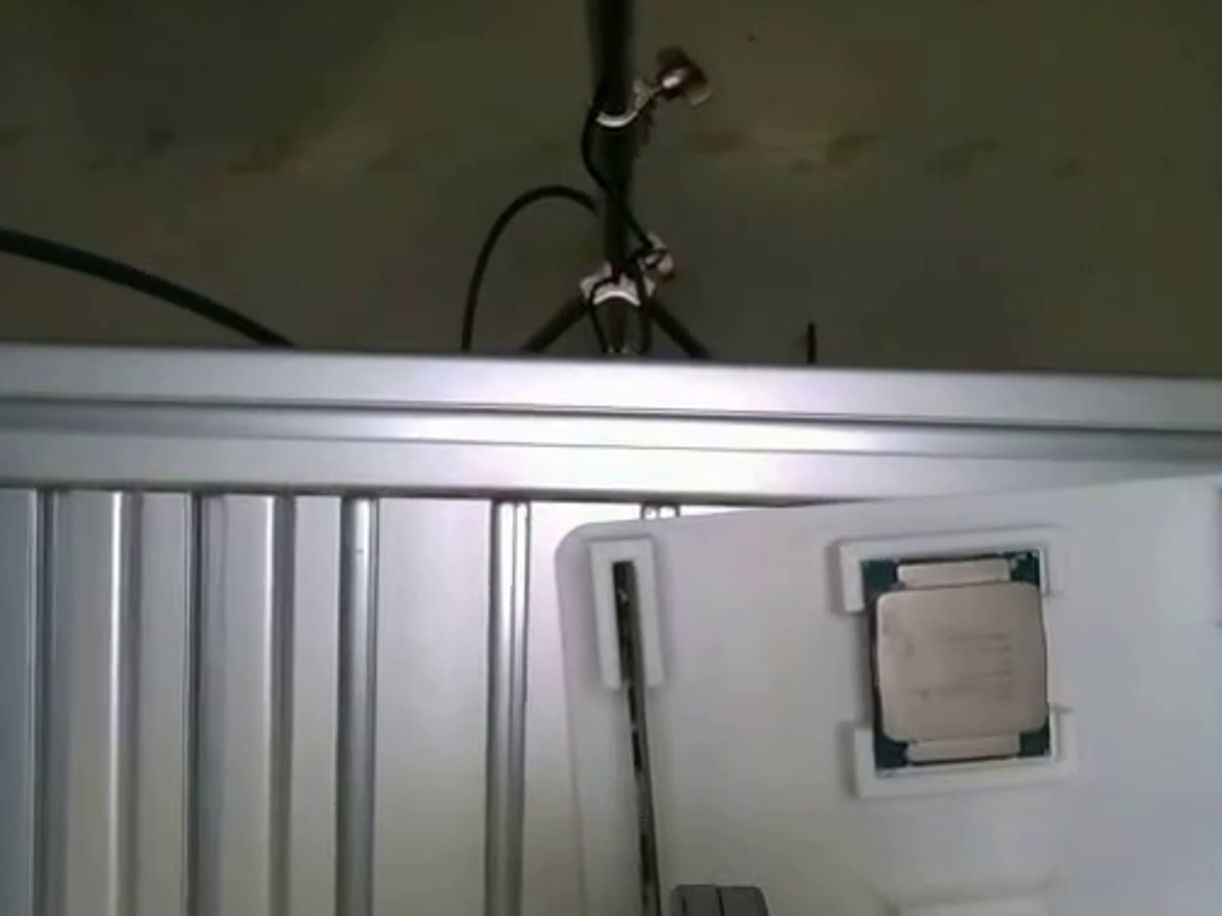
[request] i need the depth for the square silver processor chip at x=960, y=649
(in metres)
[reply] 0.236 metres.
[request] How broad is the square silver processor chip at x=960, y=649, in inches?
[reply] 1.6 inches.
